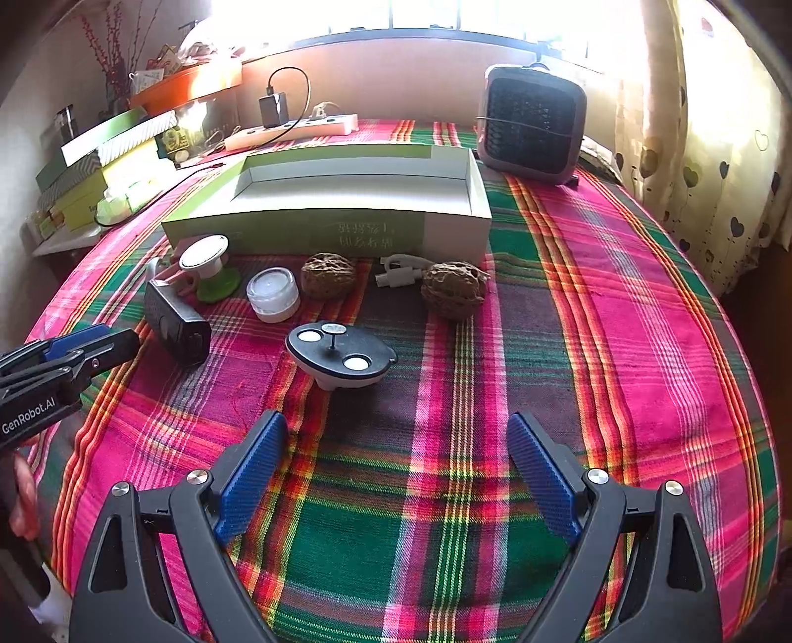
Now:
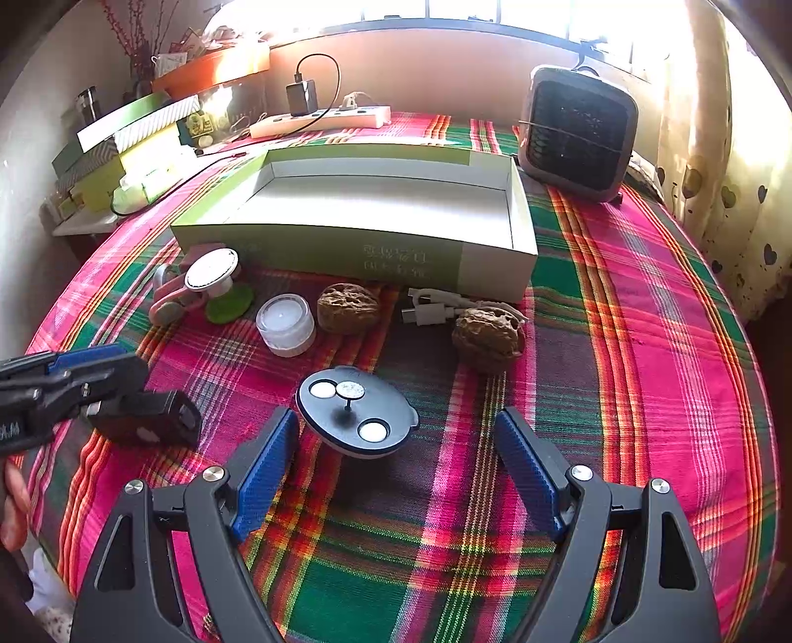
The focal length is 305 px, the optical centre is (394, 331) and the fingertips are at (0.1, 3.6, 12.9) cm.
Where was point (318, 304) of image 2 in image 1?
[302, 271]
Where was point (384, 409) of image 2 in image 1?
[365, 347]
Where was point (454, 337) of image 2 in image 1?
[422, 290]
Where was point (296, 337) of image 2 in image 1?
[282, 301]
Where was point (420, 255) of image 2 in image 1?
[388, 227]
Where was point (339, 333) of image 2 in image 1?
[321, 298]
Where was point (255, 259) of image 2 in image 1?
[241, 246]
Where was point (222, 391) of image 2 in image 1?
[216, 358]
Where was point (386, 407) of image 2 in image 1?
[367, 346]
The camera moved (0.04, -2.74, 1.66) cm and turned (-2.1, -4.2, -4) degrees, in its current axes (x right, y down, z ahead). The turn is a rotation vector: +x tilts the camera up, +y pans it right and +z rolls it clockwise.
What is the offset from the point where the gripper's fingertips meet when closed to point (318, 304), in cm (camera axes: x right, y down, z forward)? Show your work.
In image 1: (302, 271)
Lens distortion: small
With the camera's turn undone = (302, 271) rotated by (2.1, 4.2, 4) degrees = (330, 255)
Disparity in y = 255 - 304 = -49 px
Pixels from centre = 255 - 331 = -76 px
Depth = (focal length * move down - pixels from centre * move ahead) / disparity = (305 * (-2.74) - (-76) * 1.66) / (-49) = (-835.7 - (-126.16)) / (-49) = -709.54 / (-49) = 14.5 cm
Right of the camera = (x - centre x) * depth / focal length = (318 - 394) * 14.5 / 305 = -3.6 cm
Down from the camera = (y - centre y) * depth / focal length = (304 - 331) * 14.5 / 305 = -1.3 cm
Offset = (right, down, depth) - fingertips = (-3.6, -1.3, 14.5) - (0.1, 3.6, 12.9) = (-3.7, -4.9, 1.6) cm
Is that point where the fingertips would close? no
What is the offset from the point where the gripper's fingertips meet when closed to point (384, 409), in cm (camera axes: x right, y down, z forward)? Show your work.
In image 1: (365, 347)
Lens distortion: small
With the camera's turn undone = (365, 347) rotated by (2.1, 4.2, 4) degrees = (387, 334)
Disparity in y = 334 - 409 = -75 px
Pixels from centre = 334 - 331 = 3 px
Depth = (focal length * move down - pixels from centre * move ahead) / disparity = (305 * (-2.74) - 3 * 1.66) / (-75) = (-835.7 - 4.98) / (-75) = -840.68 / (-75) = 11.2 cm
Right of the camera = (x - centre x) * depth / focal length = (384 - 394) * 11.2 / 305 = -0.4 cm
Down from the camera = (y - centre y) * depth / focal length = (409 - 331) * 11.2 / 305 = 2.9 cm
Offset = (right, down, depth) - fingertips = (-0.4, 2.9, 11.2) - (0.1, 3.6, 12.9) = (-0.5, -0.7, -1.7) cm
Is that point where the fingertips would close? maybe
